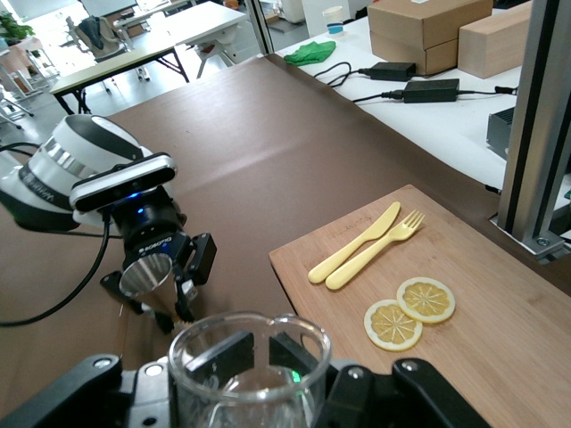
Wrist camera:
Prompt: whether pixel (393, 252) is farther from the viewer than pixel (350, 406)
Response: Yes

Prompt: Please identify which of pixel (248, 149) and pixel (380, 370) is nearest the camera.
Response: pixel (380, 370)

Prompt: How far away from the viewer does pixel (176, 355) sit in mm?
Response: 114

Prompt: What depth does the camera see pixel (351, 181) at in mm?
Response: 590

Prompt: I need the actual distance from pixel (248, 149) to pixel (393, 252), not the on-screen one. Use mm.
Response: 456

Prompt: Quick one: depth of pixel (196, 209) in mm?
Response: 656

